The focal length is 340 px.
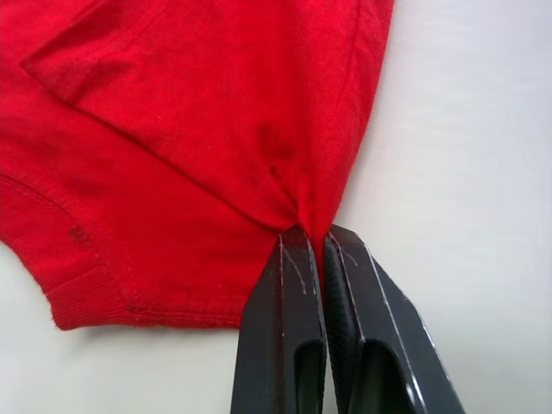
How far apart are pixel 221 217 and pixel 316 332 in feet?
0.186

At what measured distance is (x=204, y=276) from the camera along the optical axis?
3.98 inches

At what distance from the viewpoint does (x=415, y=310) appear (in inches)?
2.44

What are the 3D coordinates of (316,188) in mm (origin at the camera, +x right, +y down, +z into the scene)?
(10, -4, 85)

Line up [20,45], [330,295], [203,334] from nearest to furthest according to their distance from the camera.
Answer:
[330,295] → [203,334] → [20,45]

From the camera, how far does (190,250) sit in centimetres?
10.5

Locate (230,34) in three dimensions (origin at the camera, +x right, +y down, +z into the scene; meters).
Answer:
(-0.017, -0.064, 0.126)

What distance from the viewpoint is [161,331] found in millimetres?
108

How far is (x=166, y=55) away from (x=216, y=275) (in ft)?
0.287

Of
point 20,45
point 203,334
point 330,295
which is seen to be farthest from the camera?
point 20,45

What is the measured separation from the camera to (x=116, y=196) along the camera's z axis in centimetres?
11.5

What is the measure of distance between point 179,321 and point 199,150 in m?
0.054

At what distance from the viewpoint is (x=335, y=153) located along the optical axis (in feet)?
0.284

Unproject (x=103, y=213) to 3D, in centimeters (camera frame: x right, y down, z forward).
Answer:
(-5.8, 0.2, 11.3)

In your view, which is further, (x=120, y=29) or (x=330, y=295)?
(x=120, y=29)

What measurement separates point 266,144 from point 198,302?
51 millimetres

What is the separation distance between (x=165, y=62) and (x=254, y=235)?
0.079m

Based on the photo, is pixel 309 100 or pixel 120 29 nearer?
pixel 309 100

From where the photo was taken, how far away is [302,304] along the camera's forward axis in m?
0.062

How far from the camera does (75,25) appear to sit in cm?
13.5

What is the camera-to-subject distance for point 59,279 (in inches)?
4.02
